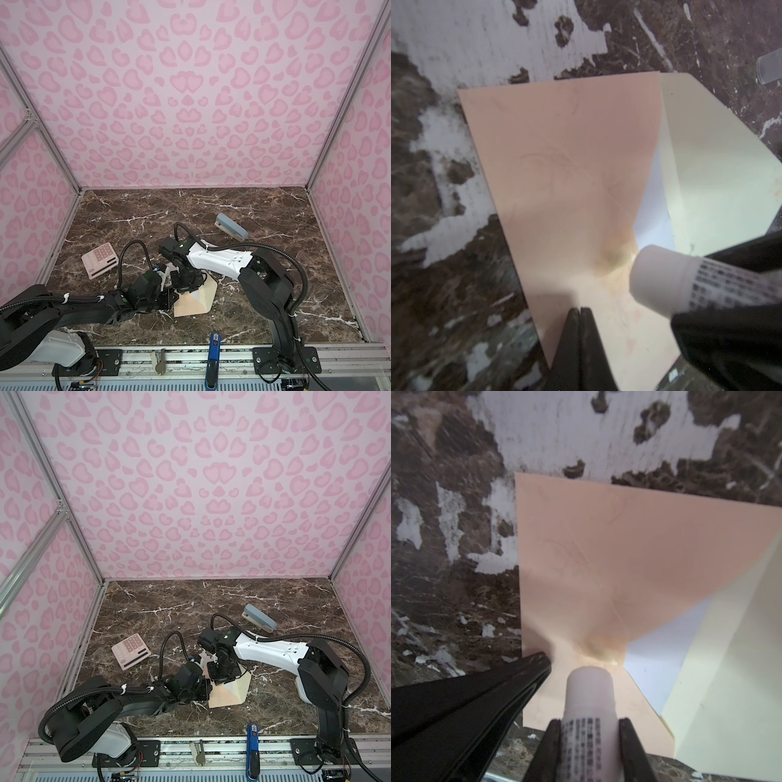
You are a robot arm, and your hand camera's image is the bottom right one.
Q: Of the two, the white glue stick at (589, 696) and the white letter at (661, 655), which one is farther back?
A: white letter
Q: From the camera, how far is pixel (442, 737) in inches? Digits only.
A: 3.2
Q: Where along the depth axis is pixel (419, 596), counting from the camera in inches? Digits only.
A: 5.2
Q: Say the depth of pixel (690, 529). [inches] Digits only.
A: 3.7
